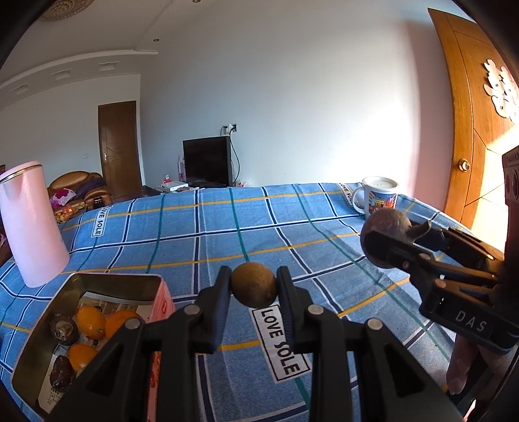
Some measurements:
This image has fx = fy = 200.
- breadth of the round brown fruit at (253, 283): 25mm.
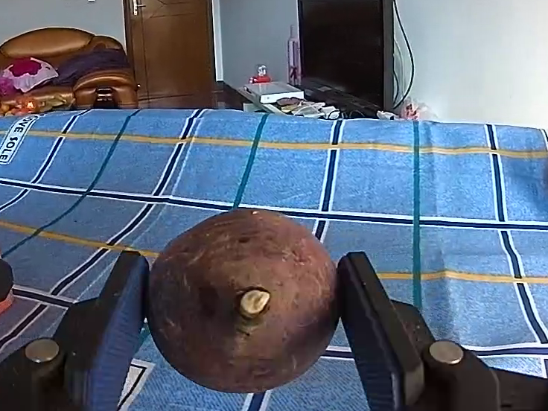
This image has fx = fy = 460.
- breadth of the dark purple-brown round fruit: 43mm.
